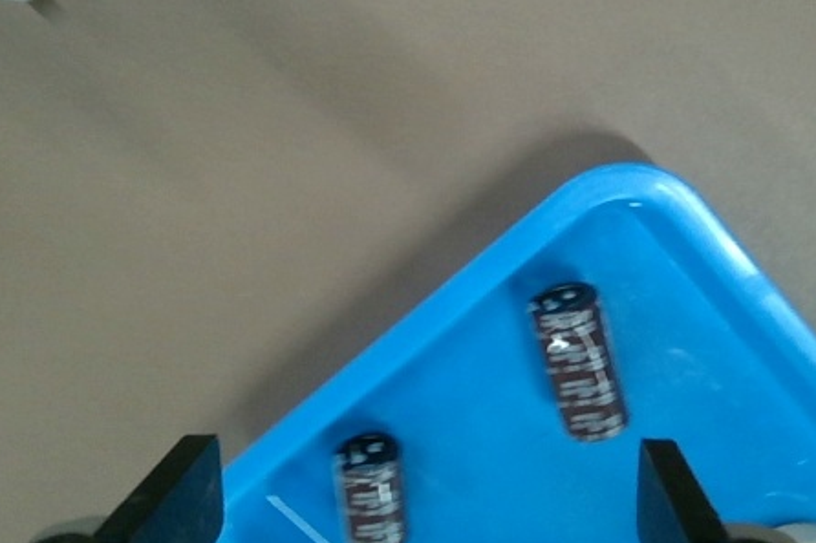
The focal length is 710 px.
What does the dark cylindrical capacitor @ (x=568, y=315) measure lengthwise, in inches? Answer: 2.5 in.
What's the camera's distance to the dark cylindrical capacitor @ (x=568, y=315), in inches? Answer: 10.8 in.
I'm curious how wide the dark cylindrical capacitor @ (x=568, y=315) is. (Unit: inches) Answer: 1.0 in.
